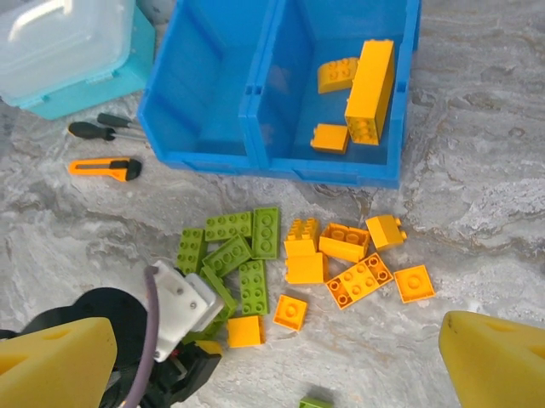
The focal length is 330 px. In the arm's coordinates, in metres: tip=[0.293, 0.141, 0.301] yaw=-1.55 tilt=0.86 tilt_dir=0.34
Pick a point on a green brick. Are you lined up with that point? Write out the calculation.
Green brick: at (266, 237)
Where the gripper would land if lowered vertically: (372, 327)
Gap right in the image ≈ -0.112 m
Gap up in the image ≈ 0.105 m
Image right, in the arm's axes = (cos(yaw), sin(yaw)) = (cos(-1.55), sin(-1.55)) = (0.021, -1.000)
Image up, in the arm's axes = (-sin(yaw), cos(yaw)) = (1.000, 0.021)
Move = gap right × image right + gap up × image up = -0.112 × (0.021, -1.000) + 0.105 × (1.000, 0.021) = (0.103, 0.114) m
Target = tip + move = (0.293, 0.141) + (0.103, 0.114) = (0.396, 0.255) m
Length of the move = √(0.103² + 0.114²) = 0.154 m
Lined up (within 0.02 m)? 0.154 ≥ 0.02, so no
